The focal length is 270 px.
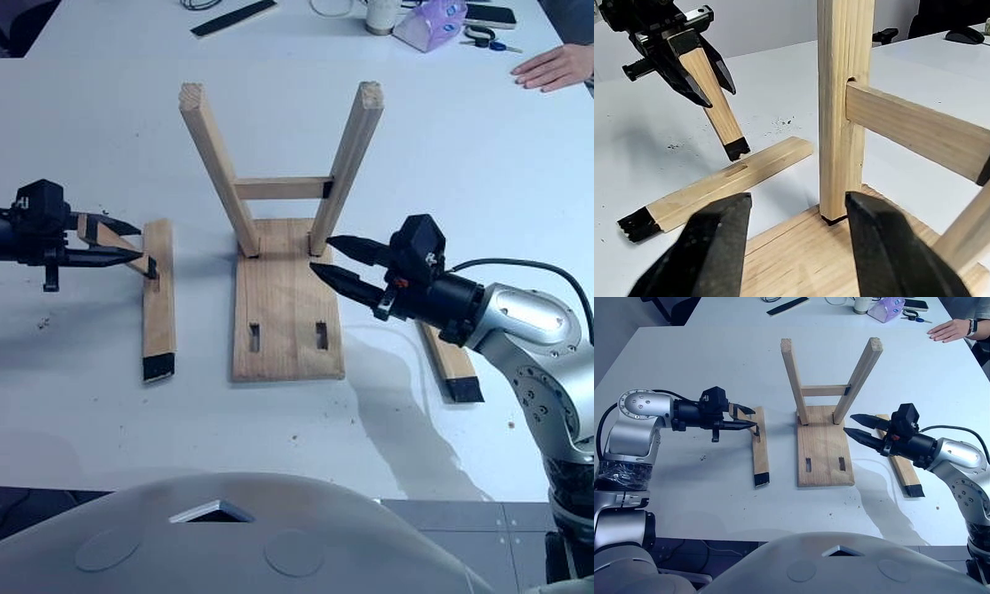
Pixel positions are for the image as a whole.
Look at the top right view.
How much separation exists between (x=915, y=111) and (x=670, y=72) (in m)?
0.230

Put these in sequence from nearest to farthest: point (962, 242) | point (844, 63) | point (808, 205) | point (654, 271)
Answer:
point (654, 271)
point (962, 242)
point (844, 63)
point (808, 205)

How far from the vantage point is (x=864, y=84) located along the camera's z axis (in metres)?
0.198

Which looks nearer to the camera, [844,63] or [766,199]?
[844,63]

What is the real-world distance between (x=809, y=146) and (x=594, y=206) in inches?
10.63

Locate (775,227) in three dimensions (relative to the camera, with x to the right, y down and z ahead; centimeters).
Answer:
(-1.6, 7.5, 24.9)

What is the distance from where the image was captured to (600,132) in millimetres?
491

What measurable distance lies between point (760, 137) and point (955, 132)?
1.058 feet

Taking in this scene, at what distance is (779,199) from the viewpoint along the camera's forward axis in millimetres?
302

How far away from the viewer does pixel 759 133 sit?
1.442 ft

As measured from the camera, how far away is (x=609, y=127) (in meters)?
0.505

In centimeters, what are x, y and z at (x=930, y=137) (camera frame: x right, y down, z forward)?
(7.7, -0.6, 14.7)

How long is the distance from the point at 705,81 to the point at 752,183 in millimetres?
121

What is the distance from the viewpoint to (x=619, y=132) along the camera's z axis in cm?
48.3

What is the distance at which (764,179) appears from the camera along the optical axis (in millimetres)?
336

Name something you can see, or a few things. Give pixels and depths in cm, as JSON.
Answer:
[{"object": "held crossbar", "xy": [710, 88], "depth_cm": 28.8}]

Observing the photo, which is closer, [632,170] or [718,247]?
[718,247]

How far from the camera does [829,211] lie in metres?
0.237
